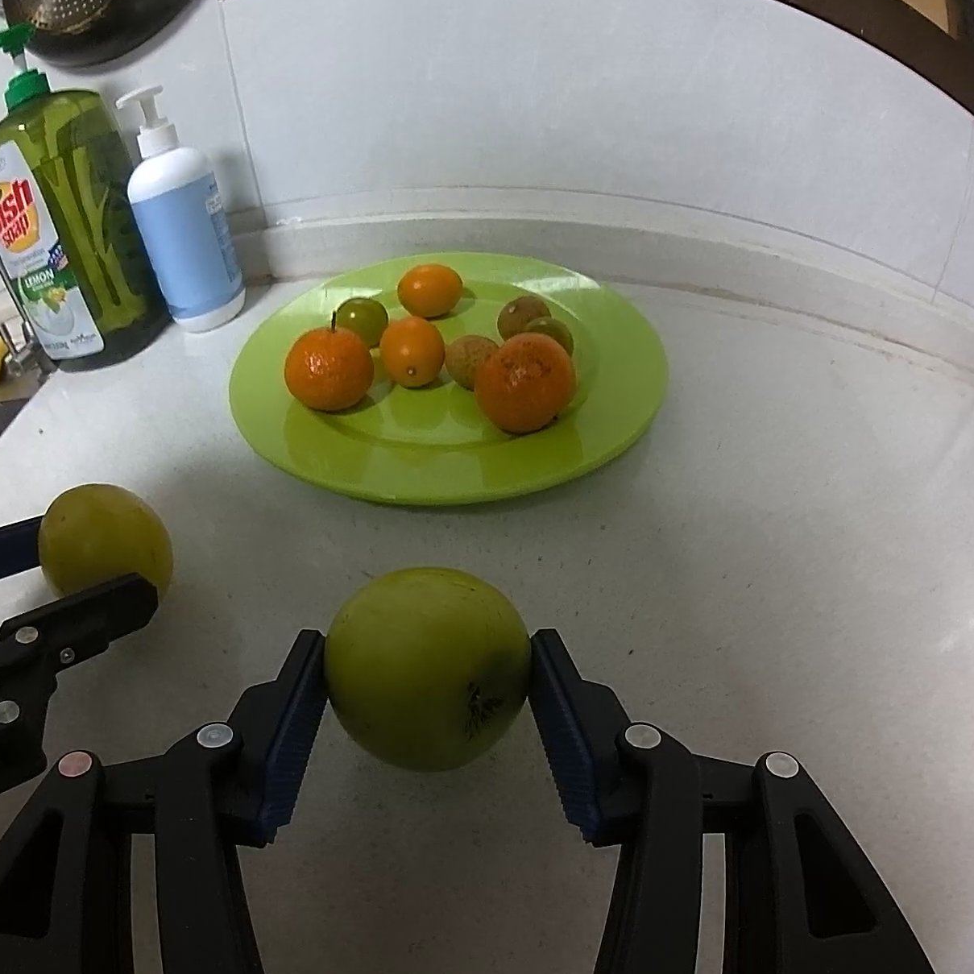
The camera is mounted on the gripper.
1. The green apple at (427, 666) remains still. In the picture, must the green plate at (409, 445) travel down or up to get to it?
down
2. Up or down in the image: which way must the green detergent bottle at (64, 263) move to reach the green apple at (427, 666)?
down
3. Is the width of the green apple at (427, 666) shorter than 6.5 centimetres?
yes
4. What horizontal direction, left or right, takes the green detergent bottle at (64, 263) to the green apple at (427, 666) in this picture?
right
